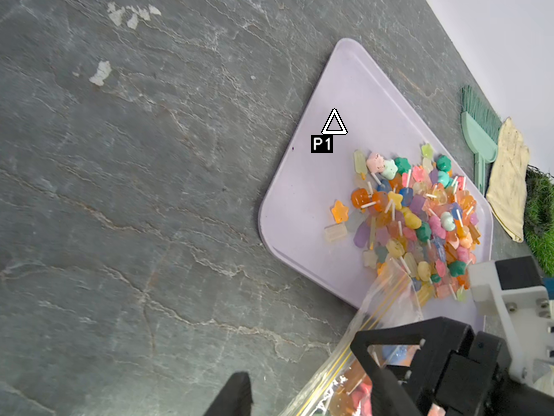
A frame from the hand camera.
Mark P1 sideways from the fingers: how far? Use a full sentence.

Lining my fingers up with mark P1 takes a sideways move of 3 cm right.

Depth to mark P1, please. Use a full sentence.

Mark P1 lies at roughly 31 cm from the camera.

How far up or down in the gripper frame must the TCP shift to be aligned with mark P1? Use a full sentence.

In the tool frame, the up-or-down offset from the tool line to mark P1 is 4 cm up.

